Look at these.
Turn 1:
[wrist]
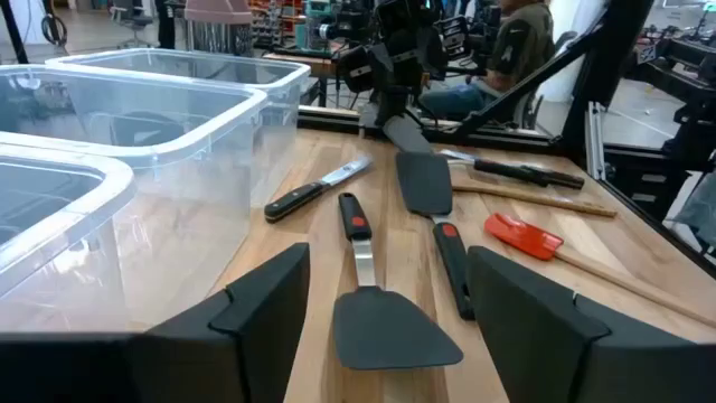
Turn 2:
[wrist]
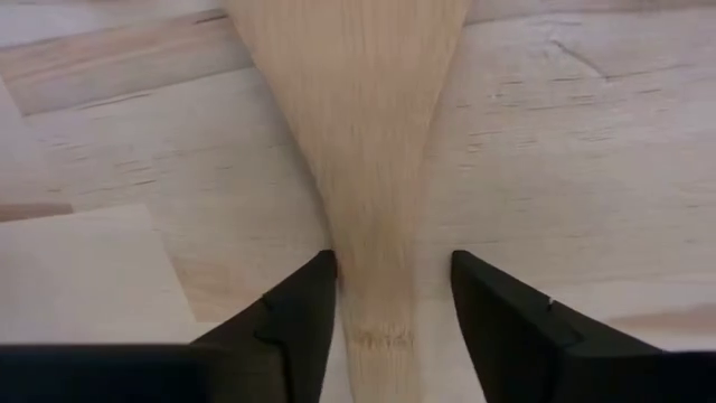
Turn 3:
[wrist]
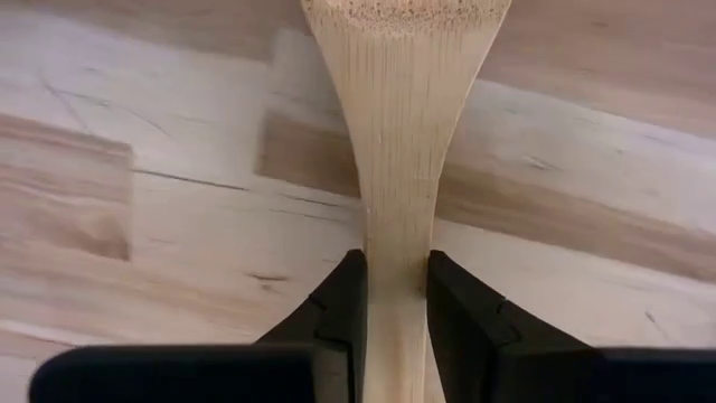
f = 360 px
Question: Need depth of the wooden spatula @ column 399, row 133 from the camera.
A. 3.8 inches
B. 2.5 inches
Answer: A

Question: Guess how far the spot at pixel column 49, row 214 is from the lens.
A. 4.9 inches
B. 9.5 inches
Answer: A

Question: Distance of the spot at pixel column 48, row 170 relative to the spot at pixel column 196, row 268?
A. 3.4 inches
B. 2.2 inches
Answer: B

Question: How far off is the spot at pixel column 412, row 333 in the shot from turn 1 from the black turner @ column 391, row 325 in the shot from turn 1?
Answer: 0.7 inches

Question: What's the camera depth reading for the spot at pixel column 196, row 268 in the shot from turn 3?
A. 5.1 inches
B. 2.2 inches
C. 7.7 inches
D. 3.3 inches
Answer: A

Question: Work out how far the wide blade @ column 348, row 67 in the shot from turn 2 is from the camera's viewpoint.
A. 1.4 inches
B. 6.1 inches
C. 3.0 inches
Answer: C

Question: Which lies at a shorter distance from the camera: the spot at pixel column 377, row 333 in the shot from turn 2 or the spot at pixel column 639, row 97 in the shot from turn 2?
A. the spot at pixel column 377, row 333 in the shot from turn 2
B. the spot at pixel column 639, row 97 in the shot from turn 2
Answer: B

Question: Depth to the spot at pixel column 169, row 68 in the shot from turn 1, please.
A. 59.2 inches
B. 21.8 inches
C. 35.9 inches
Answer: B

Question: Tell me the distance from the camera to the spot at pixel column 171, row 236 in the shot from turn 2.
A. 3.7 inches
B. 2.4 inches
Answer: A

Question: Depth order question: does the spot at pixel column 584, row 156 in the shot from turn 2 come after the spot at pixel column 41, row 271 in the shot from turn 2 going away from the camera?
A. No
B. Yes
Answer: A

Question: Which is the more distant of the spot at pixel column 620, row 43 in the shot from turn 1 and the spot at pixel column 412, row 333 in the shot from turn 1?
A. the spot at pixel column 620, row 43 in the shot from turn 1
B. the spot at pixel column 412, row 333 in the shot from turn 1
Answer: A

